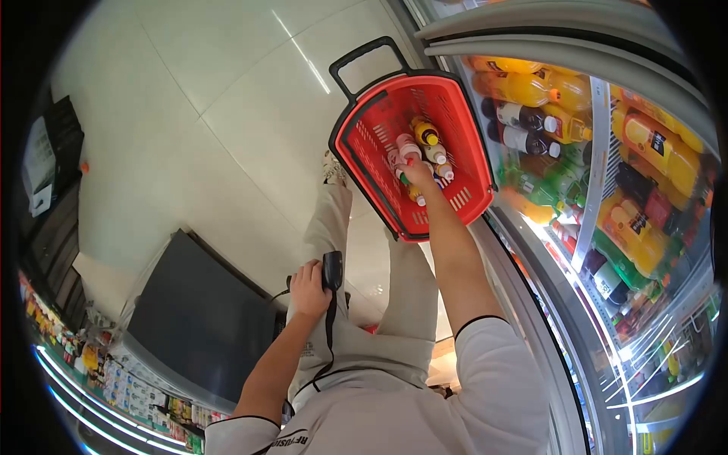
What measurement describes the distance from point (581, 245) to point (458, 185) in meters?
0.456

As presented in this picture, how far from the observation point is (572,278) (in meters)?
0.552

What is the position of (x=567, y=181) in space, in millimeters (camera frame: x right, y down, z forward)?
(589, -151, 506)

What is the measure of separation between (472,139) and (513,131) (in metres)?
0.168

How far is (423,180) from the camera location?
1.701 ft

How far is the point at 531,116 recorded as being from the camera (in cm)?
45.0

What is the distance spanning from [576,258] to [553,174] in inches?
10.87

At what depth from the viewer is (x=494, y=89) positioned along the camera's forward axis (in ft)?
1.535

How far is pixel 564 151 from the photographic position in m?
0.521

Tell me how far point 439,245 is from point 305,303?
31.9cm

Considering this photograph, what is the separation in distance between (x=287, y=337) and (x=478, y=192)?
0.650 metres

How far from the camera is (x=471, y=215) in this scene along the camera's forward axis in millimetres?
684

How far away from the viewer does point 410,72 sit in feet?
1.324

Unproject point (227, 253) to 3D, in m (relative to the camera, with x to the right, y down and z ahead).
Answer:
(-0.819, 0.124, 1.133)

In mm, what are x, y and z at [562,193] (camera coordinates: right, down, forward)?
(571, -113, 519)

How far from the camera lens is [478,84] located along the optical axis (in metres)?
0.514

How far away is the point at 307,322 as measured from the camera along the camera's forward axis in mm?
469
